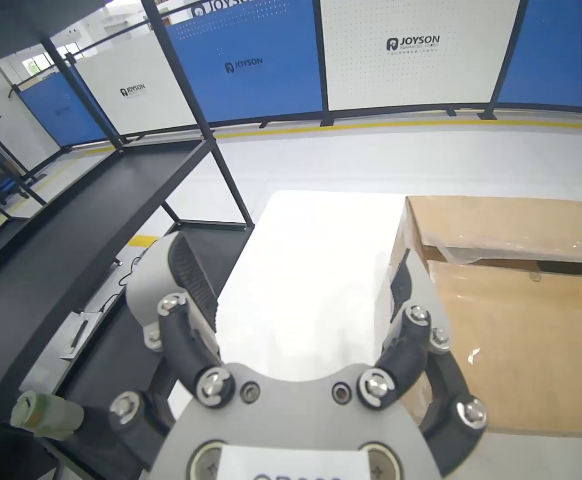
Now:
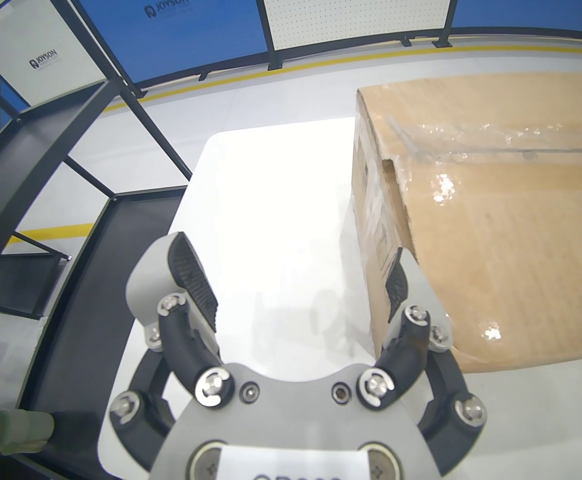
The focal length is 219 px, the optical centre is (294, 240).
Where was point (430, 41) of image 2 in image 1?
[475, 112]
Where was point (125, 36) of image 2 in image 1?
[205, 85]
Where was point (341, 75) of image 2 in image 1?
[386, 137]
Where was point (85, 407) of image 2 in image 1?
hidden
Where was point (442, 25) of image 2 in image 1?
[488, 100]
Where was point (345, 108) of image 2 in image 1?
[387, 168]
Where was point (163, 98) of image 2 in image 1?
[227, 138]
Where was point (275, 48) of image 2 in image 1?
[330, 109]
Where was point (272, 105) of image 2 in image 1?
[320, 157]
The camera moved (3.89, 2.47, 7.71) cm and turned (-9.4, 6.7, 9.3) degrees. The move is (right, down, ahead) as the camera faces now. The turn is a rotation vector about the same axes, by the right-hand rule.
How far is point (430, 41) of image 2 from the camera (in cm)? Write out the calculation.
Match in image 1: (475, 112)
Lens distortion: too large to triangulate
Estimated depth ≈ 182.1 cm
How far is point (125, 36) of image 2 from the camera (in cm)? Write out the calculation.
Match in image 1: (205, 85)
Lens distortion: too large to triangulate
Estimated depth ≈ 173.2 cm
